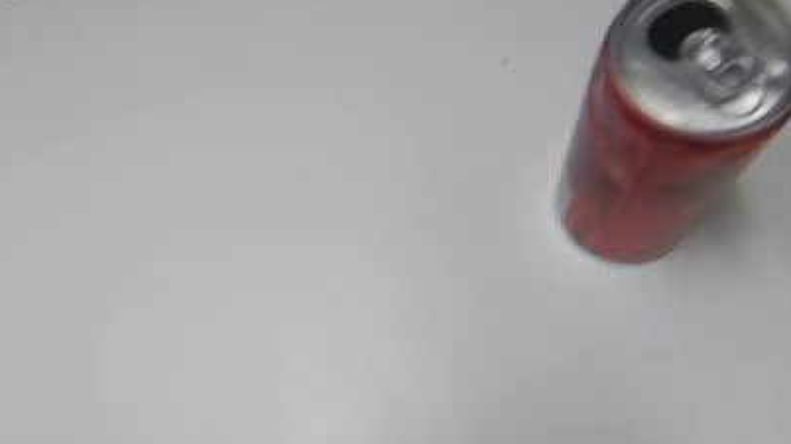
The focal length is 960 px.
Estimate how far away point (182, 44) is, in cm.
44.7
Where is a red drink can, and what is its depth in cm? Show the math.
Pixel: (675, 112)
Opposite edges: (599, 51), (735, 172)
Span in the image = √((735 − 599)² + (172 − 51)²) = 182 px
Actual span ≈ 5.4 cm
Depth = focal length × actual span ÷ span in the image = 960 × 5.4 ÷ 182 = 28.5 cm
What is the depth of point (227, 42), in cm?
44.5
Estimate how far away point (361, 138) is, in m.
0.426
